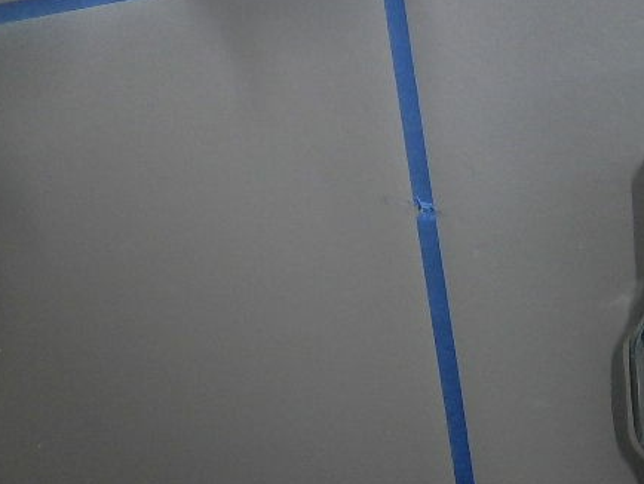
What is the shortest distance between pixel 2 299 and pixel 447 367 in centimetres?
23.8

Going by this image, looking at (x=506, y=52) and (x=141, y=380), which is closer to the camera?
(x=506, y=52)

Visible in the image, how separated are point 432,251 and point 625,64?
13.2 centimetres

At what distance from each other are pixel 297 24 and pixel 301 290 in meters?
0.135

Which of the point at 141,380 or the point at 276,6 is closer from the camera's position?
the point at 276,6

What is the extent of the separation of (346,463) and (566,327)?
135 millimetres

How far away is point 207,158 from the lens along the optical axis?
0.355 meters

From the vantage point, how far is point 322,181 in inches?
13.93

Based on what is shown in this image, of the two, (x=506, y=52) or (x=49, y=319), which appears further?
(x=49, y=319)

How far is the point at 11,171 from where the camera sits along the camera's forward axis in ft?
1.177

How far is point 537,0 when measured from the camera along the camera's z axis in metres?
0.340

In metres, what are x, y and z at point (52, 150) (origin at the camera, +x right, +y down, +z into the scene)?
(-0.140, -0.047, 0.357)

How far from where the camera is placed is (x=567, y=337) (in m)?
0.358

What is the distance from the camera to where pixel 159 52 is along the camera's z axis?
35.0 cm

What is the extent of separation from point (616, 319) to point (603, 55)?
0.133 meters

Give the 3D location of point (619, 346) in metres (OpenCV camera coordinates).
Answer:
(0.153, 0.054, 0.357)

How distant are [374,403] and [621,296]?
0.452ft

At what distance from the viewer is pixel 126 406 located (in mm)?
370

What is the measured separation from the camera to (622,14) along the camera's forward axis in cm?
33.9

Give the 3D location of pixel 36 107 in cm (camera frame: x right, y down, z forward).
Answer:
(-14.8, -7.0, 35.5)

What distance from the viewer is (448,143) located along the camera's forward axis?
34.9 cm
